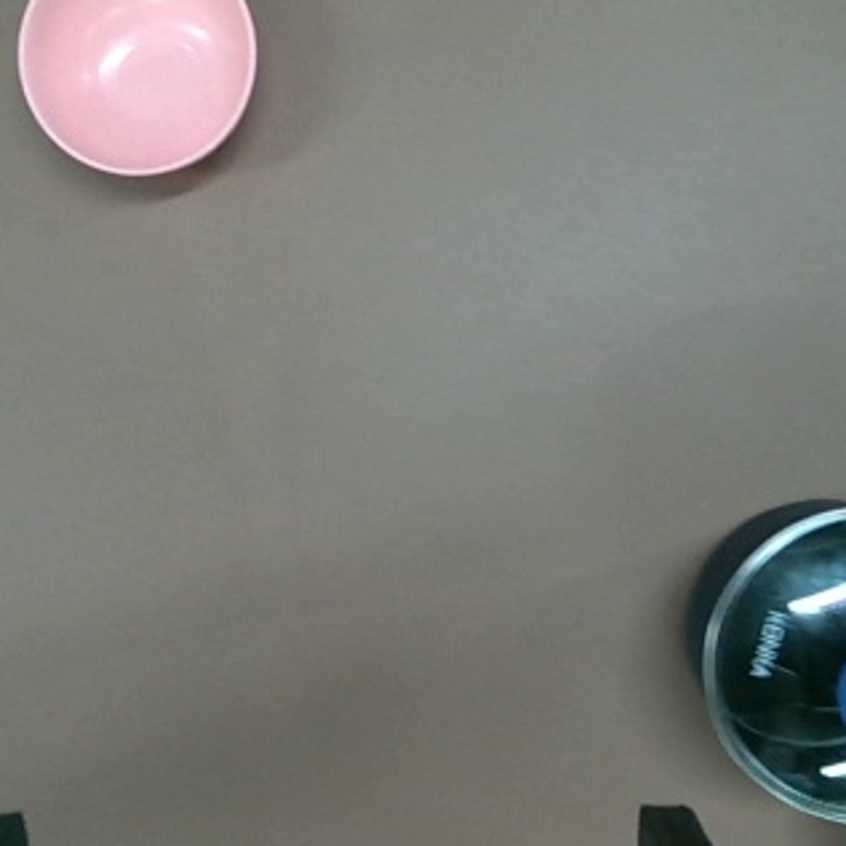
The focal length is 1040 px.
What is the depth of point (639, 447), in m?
0.630
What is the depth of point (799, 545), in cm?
51.0
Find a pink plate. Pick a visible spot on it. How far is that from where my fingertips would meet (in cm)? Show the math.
Where the fingertips would meet: pixel (336, 828), depth ~ 16.4 cm
Pink plate: pixel (140, 33), depth ~ 62.6 cm
Forward = object depth - fingertip depth = 62.6 - 16.4 = 46.2 cm
Right of the fingertips ~ -15.0 cm
Down from the fingertips ~ -31.5 cm
Straight-line distance = sqrt(forward**2 + right**2 + down**2) = sqrt(46.2**2 + (-15.0)**2 + (-31.5)**2) = 57.9 cm
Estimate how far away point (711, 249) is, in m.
0.618
